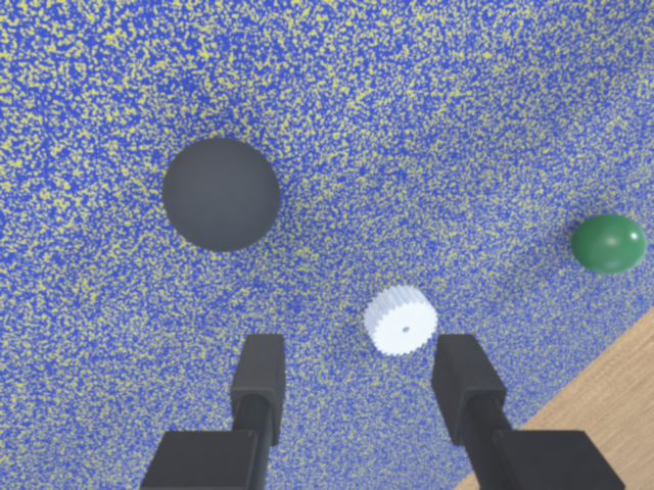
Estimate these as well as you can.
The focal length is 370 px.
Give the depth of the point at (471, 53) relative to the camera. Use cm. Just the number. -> 21.2
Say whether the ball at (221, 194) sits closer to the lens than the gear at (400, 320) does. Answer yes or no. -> yes
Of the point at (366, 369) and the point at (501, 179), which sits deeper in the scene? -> point at (366, 369)
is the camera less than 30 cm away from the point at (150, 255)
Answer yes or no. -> yes
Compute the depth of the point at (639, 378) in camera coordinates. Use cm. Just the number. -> 196.6
